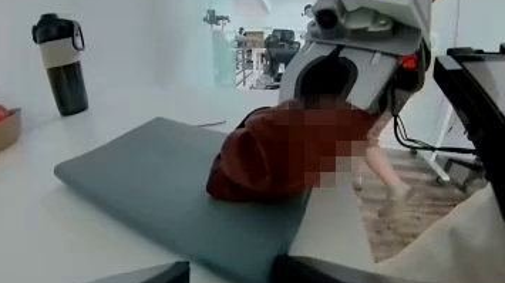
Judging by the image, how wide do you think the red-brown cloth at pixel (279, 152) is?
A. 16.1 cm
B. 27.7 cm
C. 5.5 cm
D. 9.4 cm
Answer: C.
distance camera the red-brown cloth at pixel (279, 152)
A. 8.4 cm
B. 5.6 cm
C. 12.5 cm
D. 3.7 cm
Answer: C.
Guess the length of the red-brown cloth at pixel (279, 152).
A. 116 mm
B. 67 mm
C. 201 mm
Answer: A.
